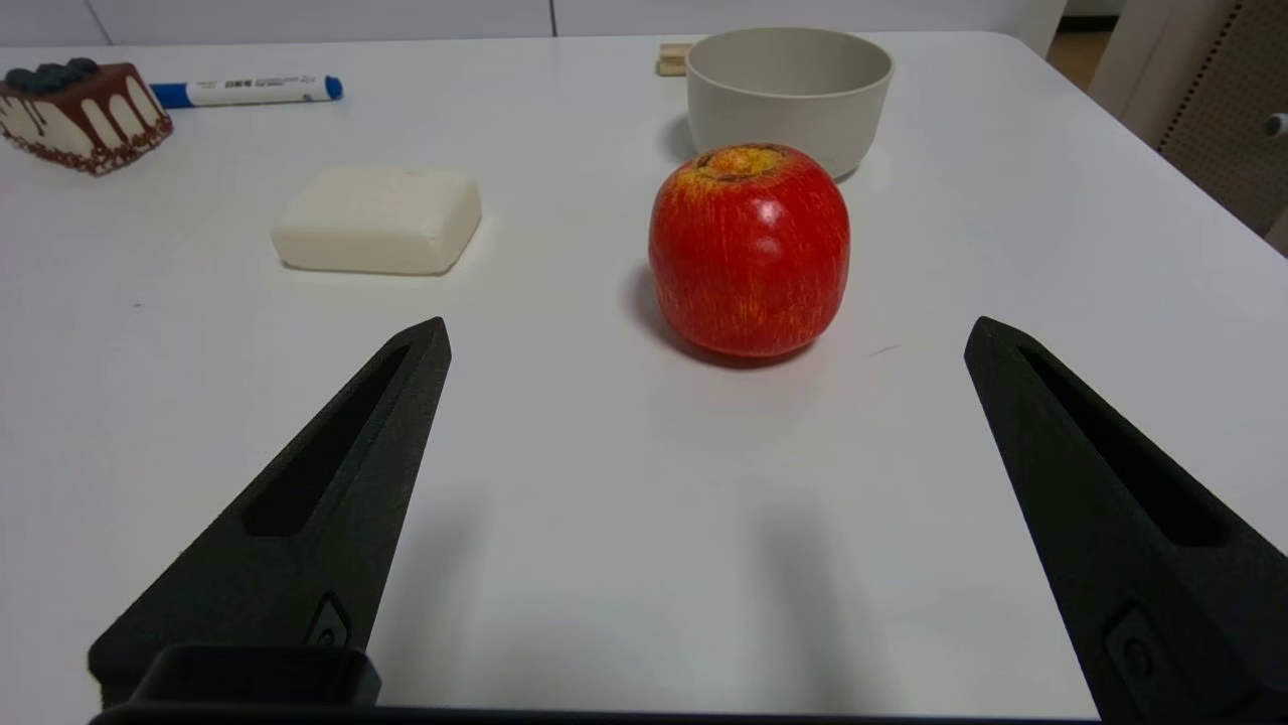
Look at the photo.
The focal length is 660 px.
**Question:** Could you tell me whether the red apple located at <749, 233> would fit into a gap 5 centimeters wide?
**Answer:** No.

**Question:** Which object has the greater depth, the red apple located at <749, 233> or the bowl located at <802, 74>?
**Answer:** It would be the bowl.

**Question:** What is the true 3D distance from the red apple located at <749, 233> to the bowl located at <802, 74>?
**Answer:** My estimate is 24.6 centimeters.

